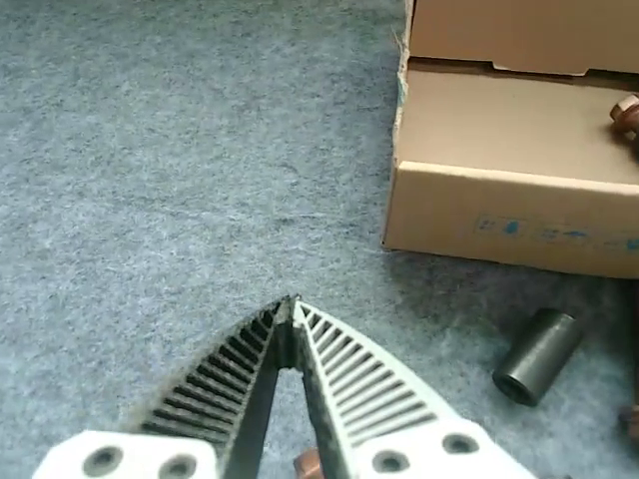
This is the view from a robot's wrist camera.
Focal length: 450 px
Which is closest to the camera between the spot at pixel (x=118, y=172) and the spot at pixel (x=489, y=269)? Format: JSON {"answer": "spot at pixel (x=489, y=269)"}
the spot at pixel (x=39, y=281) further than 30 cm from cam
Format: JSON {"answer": false}
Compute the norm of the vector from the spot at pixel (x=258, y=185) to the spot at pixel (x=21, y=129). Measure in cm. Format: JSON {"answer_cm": 15.0}
